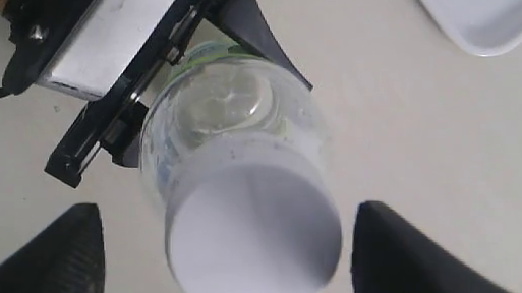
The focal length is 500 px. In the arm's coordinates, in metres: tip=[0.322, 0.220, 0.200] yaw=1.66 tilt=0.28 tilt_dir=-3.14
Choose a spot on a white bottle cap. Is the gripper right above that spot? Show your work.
White bottle cap: at (253, 227)
Where the gripper would land: (231, 240)
Error right in the image ≈ 0.005 m
Error up in the image ≈ 0.006 m
Image right, in the arm's axes = (cos(yaw), sin(yaw)) = (cos(1.66), sin(1.66)) = (-0.089, 0.996)
Image up, in the arm's axes = (-sin(yaw), cos(yaw)) = (-0.996, -0.089)
Move = error right × image right + error up × image up = 0.005 × (-0.089, 0.996) + 0.006 × (-0.996, -0.089) = (-0.006, 0.004) m
New position = tip + move = (0.322, 0.220) + (-0.006, 0.004) = (0.316, 0.224) m
Length of the move = √((-0.006)² + 0.004²) = 0.007 m
Lined up (within 0.02 m)? 0.007 < 0.02, so yes
